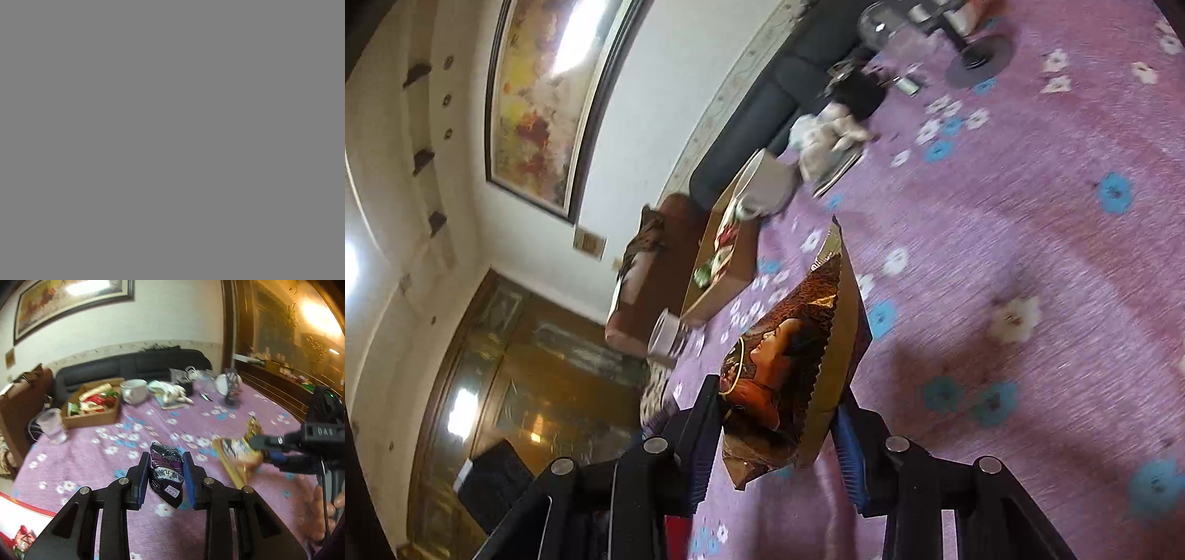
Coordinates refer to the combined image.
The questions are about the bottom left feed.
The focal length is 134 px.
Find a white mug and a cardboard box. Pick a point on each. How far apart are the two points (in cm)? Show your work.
White mug: at (133, 390), depth ≈ 39.1 cm
Cardboard box: at (90, 407), depth ≈ 38.5 cm
Difference in the image plane ≈ 15.6 cm
Depth difference = 39.1 - 38.5 = 0.6 cm
Straight-line distance = √(difference in the image plane² + depth difference²) = √(15.6² + 0.6²) = 15.6 cm
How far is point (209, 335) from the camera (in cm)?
147.5
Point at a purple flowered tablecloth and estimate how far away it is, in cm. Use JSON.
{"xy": [103, 458], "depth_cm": 23.3}
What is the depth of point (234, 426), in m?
0.317
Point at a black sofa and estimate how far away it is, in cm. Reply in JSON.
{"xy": [133, 365], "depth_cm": 125.2}
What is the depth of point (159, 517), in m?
0.148
